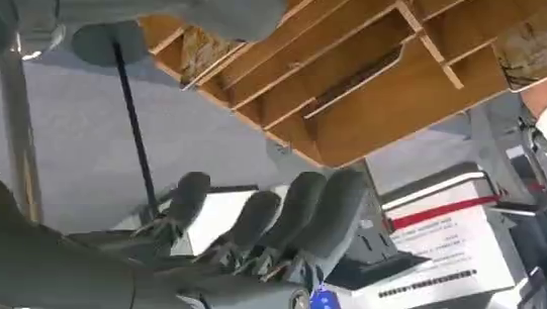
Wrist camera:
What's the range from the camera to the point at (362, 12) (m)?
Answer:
The camera is 0.204 metres from the point at (362, 12).
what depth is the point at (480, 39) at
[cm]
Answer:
The camera is 21.8 centimetres from the point at (480, 39).
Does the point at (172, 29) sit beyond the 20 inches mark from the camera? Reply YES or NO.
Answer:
NO
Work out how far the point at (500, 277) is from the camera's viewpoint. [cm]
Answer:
Its depth is about 652.6 centimetres.
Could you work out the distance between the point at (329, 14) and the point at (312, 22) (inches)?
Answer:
I'd say 0.3 inches.
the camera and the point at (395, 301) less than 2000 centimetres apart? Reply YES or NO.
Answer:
YES
